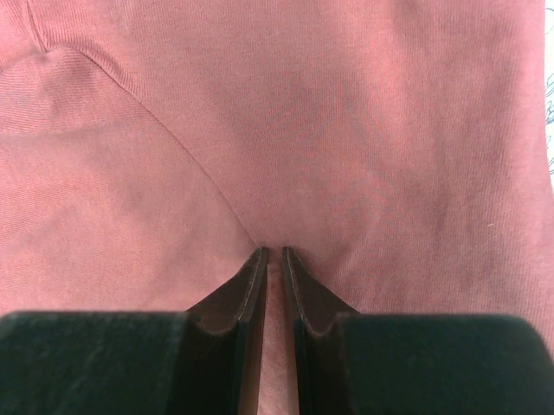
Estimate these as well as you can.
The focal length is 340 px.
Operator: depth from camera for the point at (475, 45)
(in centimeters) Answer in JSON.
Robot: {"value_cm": 11.3}
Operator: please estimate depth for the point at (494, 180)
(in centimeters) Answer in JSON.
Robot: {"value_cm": 11.9}
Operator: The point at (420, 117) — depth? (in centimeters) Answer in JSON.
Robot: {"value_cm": 12.5}
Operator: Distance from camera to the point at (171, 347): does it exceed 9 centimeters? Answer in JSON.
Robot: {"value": false}
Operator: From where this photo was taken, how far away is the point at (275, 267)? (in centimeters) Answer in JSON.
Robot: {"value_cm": 14.4}
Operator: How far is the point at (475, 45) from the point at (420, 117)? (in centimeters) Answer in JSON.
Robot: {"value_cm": 2.8}
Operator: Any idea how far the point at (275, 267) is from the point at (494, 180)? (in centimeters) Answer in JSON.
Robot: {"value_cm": 8.9}
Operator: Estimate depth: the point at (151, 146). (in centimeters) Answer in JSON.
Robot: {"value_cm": 13.1}
